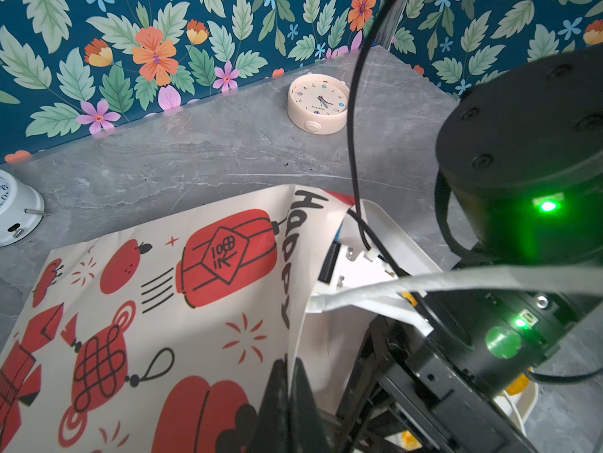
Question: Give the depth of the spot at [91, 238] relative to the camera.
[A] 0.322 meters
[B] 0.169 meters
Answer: [A]

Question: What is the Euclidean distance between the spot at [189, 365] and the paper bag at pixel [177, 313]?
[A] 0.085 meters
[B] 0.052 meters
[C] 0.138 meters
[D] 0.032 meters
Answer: [D]

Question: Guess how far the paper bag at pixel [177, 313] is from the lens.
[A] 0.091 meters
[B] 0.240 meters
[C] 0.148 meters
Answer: [C]

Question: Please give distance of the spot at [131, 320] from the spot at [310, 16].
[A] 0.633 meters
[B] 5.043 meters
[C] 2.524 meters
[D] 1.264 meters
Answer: [A]

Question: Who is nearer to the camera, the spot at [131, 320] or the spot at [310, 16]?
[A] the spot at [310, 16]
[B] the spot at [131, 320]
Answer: [B]

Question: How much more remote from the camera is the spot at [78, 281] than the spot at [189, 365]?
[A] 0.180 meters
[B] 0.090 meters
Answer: [B]

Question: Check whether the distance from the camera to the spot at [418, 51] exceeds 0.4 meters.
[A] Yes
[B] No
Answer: [A]

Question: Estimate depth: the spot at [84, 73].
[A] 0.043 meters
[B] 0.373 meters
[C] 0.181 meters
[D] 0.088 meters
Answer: [B]

